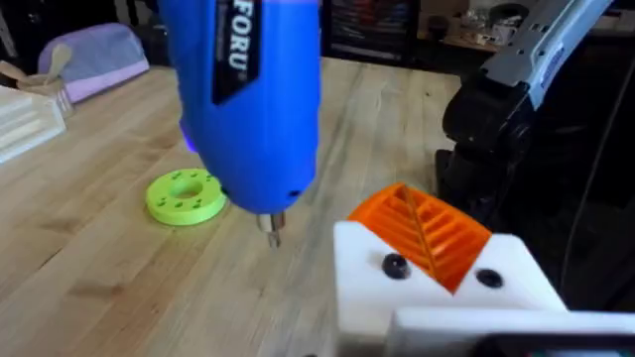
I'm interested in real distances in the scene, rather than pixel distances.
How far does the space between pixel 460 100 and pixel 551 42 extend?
100 millimetres

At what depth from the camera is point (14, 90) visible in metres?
0.532

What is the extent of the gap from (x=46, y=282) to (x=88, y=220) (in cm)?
8.3

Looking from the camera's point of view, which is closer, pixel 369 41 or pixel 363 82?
pixel 363 82

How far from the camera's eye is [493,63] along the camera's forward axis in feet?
1.283

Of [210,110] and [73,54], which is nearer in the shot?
[210,110]

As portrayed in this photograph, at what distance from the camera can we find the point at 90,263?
0.353 m

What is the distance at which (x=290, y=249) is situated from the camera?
385 millimetres

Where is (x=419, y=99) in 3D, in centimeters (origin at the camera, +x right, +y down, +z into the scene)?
(21.3, -16.8, 73.8)

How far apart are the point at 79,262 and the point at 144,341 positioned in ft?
0.393

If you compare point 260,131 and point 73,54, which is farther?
point 73,54

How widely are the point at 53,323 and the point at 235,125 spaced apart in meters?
0.307

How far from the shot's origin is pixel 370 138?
0.592m

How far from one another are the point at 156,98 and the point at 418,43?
156.5 cm

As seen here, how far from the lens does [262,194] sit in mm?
121

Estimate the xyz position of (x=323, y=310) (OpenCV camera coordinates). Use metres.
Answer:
(0.008, 0.117, 0.328)

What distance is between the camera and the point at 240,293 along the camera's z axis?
0.337 m

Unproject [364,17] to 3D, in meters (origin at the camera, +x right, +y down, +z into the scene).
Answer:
(0.235, -0.778, 1.706)

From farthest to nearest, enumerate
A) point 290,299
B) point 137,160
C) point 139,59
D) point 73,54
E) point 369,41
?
point 369,41, point 139,59, point 73,54, point 137,160, point 290,299

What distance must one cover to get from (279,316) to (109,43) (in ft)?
2.037

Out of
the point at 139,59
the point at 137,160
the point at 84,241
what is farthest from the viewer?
the point at 139,59

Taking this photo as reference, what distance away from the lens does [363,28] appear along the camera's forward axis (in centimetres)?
173.4

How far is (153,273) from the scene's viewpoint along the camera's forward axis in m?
0.348
